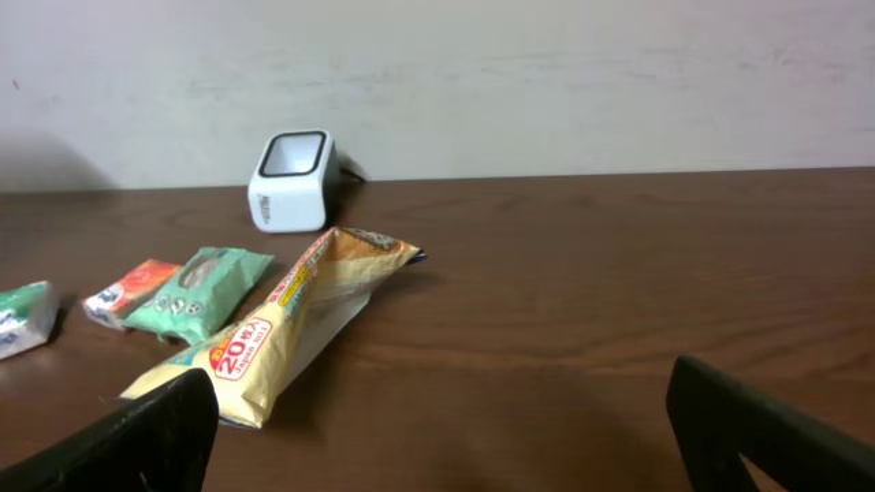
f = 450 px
If the yellow snack bag near (260, 353) were shoved to the left across the picture, would it head toward the middle or the edge?
=> The edge.
With the camera held level facing south, which way from centre lies the yellow snack bag near (260, 353), east or west?
=> East.
